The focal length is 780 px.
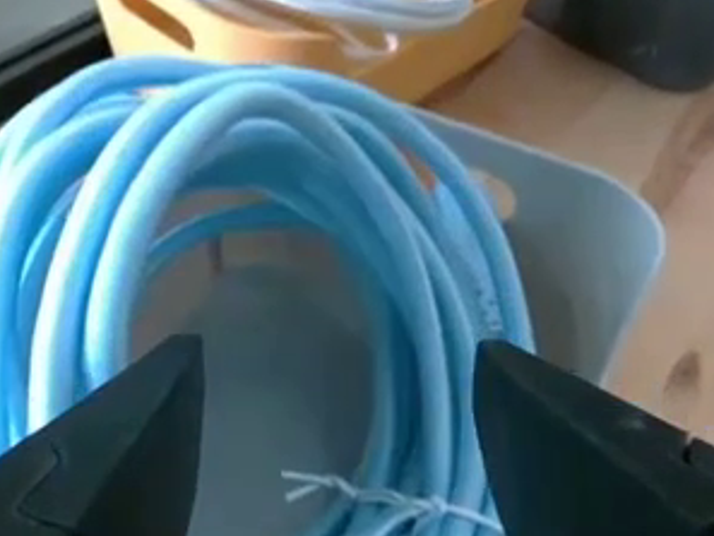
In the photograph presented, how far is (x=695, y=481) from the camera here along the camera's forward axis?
0.070 m

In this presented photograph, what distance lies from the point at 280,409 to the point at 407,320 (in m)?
0.077

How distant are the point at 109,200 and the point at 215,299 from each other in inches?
5.86

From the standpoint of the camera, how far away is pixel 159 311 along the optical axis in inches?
10.52

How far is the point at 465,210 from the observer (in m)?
0.197

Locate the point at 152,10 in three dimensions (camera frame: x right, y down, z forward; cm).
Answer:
(-7.5, -9.5, 27.6)

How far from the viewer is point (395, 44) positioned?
0.298 meters

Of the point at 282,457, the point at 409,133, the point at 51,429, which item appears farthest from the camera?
the point at 282,457

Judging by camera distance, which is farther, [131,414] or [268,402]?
[268,402]

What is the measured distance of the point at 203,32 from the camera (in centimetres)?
25.9

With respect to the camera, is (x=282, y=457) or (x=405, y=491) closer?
(x=405, y=491)

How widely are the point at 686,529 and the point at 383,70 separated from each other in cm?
25.1

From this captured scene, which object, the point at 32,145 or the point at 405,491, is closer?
the point at 32,145

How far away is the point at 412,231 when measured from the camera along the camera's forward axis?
0.607 ft

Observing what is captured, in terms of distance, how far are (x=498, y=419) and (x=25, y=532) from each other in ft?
0.198

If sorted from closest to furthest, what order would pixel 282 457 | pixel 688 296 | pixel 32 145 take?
pixel 32 145 → pixel 282 457 → pixel 688 296

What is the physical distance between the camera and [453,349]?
0.190m

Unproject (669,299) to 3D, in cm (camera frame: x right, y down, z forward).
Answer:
(11.6, 1.1, 30.7)

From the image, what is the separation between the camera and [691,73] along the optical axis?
38.1 cm

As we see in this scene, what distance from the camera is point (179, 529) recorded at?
90 mm

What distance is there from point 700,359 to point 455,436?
0.464 ft

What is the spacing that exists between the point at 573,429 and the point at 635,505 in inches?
0.45

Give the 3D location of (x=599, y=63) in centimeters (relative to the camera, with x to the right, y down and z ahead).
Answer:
(12.2, -10.4, 40.7)
